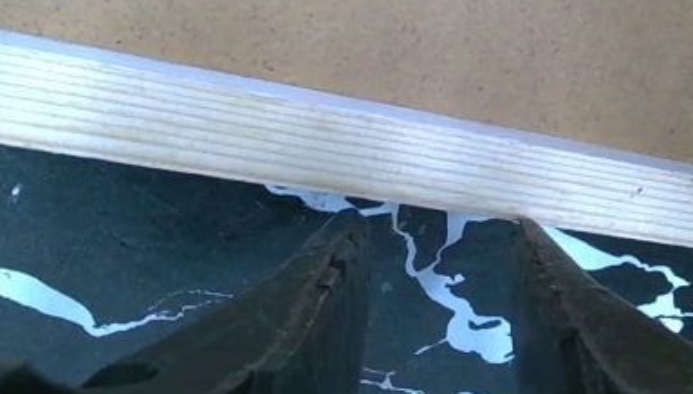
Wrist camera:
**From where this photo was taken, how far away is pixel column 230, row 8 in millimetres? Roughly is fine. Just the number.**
128

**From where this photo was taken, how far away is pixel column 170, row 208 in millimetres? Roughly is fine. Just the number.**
152

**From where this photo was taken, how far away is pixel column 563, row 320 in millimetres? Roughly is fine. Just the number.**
90

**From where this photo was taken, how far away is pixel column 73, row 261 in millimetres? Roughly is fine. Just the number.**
153

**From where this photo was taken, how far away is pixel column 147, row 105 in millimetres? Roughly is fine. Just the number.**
126

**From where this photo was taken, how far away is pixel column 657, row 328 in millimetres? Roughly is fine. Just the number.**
89

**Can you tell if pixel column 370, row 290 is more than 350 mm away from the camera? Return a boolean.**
False

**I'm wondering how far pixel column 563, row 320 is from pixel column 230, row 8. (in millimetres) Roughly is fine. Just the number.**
73

